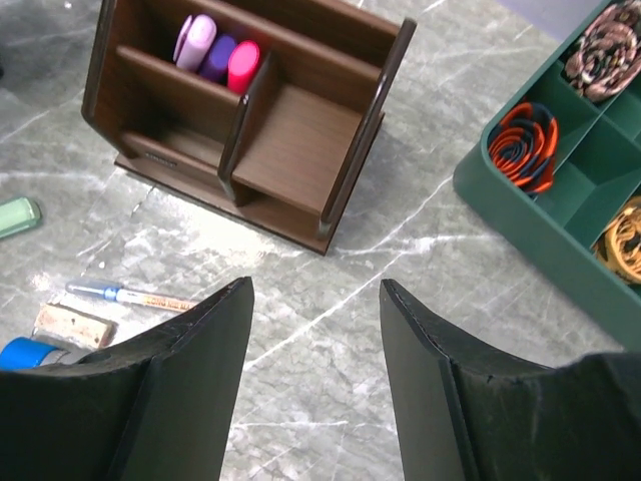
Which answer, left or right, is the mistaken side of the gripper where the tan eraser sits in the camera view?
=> right
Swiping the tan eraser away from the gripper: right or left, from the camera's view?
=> left
